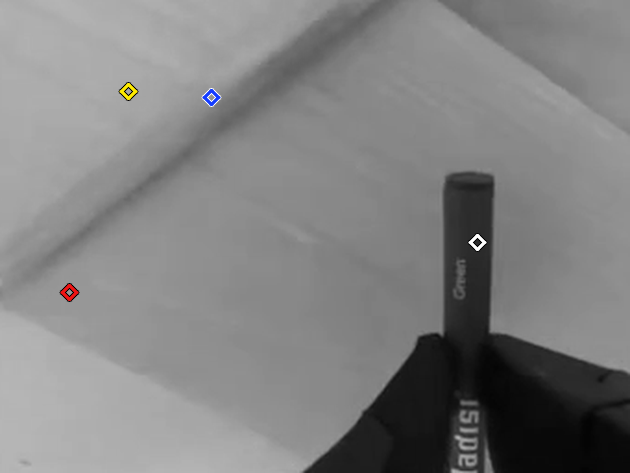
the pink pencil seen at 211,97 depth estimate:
113 millimeters
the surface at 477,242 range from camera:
98 millimeters
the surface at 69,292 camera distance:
131 millimeters
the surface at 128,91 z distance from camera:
117 millimeters
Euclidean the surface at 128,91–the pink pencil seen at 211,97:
16 millimeters
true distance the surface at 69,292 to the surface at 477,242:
84 millimeters
